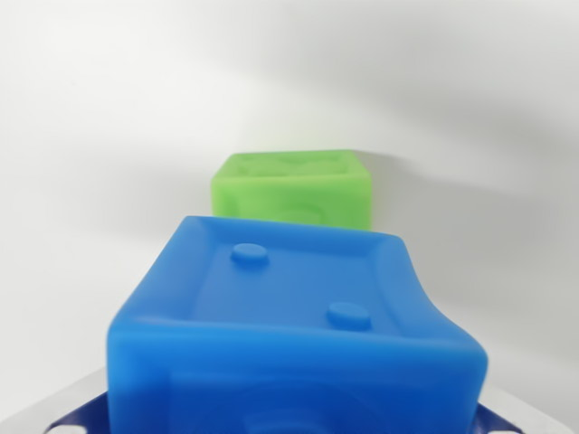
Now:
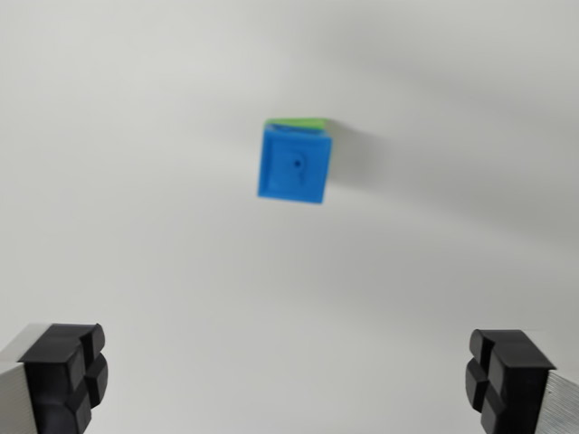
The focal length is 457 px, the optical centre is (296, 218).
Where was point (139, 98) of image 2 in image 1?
out of view
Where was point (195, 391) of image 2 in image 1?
out of view
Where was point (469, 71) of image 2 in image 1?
out of view
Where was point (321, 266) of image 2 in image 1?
out of view
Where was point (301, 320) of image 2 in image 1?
out of view
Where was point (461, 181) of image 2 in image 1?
out of view
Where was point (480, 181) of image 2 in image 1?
out of view
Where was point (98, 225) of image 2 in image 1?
out of view
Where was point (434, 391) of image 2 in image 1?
out of view
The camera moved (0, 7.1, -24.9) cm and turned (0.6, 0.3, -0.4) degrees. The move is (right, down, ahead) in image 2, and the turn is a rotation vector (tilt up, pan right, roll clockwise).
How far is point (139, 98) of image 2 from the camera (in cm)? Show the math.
Match in image 1: out of view, so can't triangulate
Depth by eye ≈ 44.6 cm
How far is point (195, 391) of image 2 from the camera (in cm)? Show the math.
Match in image 1: out of view, so can't triangulate
Depth by eye ≈ 54.2 cm
